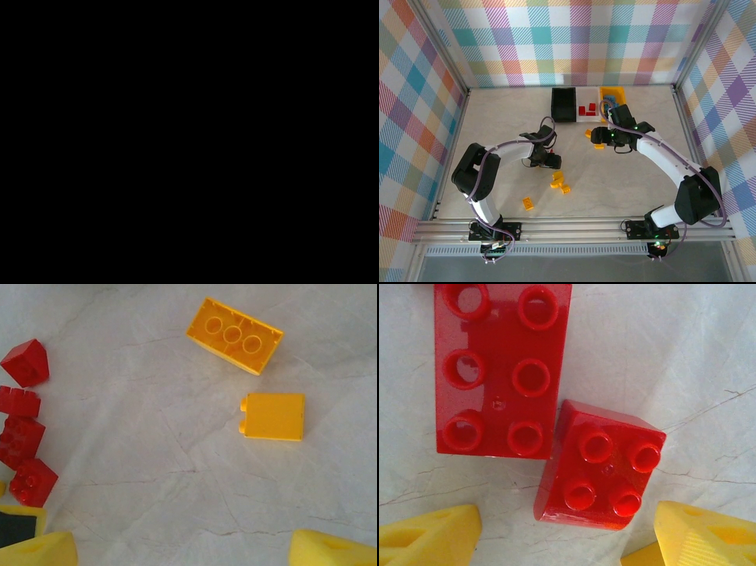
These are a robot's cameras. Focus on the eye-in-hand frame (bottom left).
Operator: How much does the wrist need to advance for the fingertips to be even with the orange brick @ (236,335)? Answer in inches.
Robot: about 6.1 in
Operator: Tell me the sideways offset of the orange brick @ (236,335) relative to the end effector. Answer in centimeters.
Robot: right: 4.0 cm
